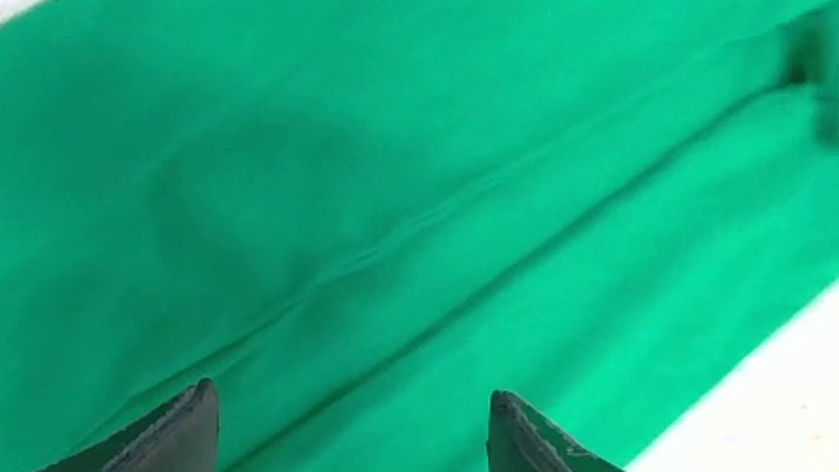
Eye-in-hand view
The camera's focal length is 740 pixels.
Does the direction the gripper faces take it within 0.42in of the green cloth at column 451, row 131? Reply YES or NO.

NO

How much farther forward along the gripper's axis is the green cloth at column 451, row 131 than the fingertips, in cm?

10.0cm in the pointing direction.

